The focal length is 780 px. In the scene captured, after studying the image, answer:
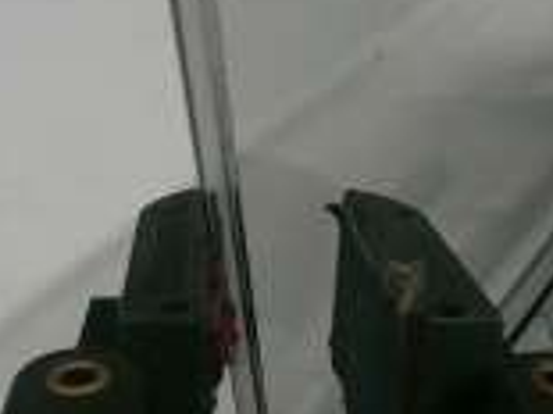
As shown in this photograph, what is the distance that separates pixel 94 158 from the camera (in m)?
0.262

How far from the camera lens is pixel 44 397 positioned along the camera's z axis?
0.067 m

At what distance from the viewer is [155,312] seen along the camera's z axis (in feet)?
0.248

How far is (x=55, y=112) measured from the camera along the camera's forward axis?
0.277 metres

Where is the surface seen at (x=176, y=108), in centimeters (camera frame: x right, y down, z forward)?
(-3.8, -3.6, 28.6)

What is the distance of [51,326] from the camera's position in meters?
0.212

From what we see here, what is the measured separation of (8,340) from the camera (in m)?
0.207

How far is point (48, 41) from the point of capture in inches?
12.13

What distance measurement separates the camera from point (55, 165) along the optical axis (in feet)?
0.845

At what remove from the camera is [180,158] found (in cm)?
26.7

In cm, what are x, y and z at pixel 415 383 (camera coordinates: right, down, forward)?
(1.3, 1.7, 7.4)

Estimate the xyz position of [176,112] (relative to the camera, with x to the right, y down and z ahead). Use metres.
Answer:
(-0.037, -0.035, 0.285)
